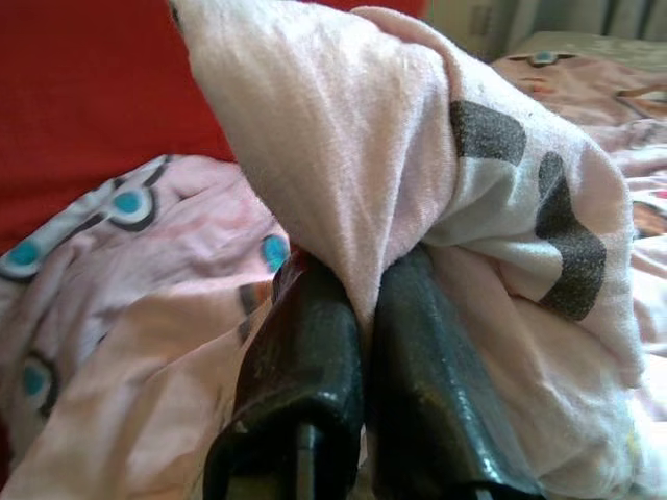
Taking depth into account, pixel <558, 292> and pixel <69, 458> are 12.4 inches apart.
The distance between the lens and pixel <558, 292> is 3.7 inches.
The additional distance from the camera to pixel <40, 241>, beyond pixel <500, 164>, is 12.4 inches.
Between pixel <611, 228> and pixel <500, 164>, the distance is 1.4 inches.
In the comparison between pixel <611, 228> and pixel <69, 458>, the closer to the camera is pixel <611, 228>.
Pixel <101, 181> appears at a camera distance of 16.9 inches.
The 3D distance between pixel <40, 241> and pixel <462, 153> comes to 17.1 inches.
